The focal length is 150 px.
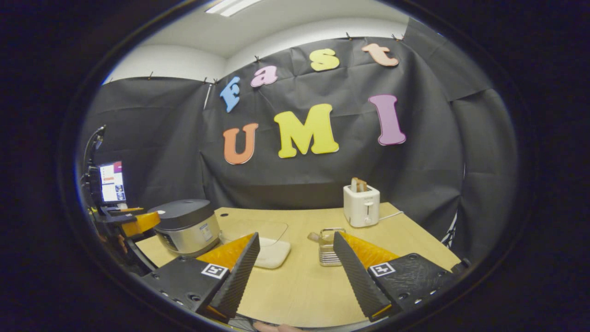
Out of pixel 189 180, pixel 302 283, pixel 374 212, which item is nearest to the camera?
pixel 302 283

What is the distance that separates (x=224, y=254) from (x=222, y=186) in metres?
1.088

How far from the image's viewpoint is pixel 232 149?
100.7 cm

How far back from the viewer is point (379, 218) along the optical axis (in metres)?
0.586

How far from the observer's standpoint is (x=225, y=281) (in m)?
0.062

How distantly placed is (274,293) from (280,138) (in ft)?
2.758

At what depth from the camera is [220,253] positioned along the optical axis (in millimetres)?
96

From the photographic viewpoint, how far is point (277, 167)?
0.890m

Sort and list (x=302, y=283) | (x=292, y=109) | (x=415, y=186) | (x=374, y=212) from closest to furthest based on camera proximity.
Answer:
(x=302, y=283) < (x=374, y=212) < (x=415, y=186) < (x=292, y=109)

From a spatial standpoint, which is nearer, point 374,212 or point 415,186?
point 374,212

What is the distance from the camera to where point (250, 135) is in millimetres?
947

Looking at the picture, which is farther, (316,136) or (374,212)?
(316,136)

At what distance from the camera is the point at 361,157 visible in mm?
694

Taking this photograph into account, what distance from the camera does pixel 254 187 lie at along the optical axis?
3.137ft

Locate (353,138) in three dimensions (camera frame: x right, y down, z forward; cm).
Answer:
(30.4, -23.3, 69.1)

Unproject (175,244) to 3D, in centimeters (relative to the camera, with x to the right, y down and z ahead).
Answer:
(-35.5, 22.2, 31.4)

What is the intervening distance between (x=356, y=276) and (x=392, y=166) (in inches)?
29.64

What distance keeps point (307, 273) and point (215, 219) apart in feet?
1.186

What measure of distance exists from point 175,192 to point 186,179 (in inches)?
5.82

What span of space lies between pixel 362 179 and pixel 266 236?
1.826 feet

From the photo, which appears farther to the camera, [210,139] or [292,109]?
[210,139]

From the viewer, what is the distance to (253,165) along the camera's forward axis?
3.120 ft

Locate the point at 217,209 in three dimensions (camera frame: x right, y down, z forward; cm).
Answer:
(-57.1, 25.3, 104.1)
